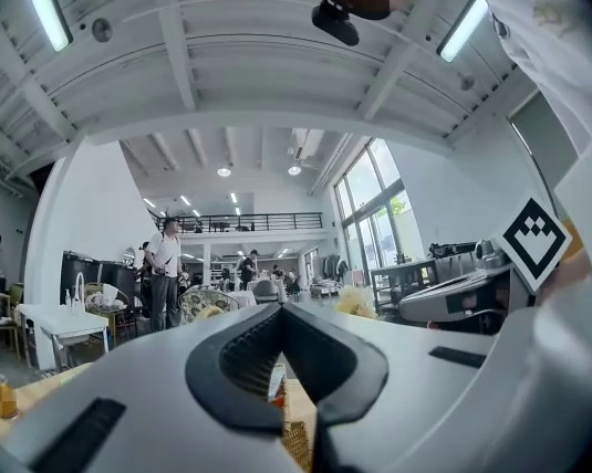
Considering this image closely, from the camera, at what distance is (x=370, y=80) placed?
1.252 metres

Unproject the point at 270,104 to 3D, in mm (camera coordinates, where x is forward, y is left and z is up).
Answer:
(1342, 225, 1302)

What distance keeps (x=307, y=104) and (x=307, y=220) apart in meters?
5.068

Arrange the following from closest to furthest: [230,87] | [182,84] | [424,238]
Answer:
1. [182,84]
2. [230,87]
3. [424,238]

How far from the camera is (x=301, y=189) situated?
22.049ft

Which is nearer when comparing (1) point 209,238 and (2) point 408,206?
(2) point 408,206

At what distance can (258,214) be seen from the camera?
599.2 centimetres

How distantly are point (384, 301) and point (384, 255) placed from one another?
2.226 meters

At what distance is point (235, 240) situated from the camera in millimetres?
5706

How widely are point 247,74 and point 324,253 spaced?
19.633 feet

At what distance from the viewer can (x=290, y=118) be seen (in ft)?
4.771

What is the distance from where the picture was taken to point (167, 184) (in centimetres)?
546.2

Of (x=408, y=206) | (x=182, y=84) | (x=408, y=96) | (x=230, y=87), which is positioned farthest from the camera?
(x=408, y=206)

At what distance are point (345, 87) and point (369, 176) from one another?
3972 mm

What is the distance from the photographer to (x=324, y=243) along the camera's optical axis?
21.546 ft

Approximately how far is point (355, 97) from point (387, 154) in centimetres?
317.8

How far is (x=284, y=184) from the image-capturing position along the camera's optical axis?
6.560 metres

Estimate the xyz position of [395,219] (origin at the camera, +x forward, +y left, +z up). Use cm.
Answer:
(410.6, -263.5, 42.0)

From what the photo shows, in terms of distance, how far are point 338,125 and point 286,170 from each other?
526.2cm

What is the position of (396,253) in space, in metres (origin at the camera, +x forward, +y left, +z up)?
(4.076, -2.629, -0.471)

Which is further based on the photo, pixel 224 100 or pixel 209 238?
pixel 209 238

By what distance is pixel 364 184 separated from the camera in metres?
5.170
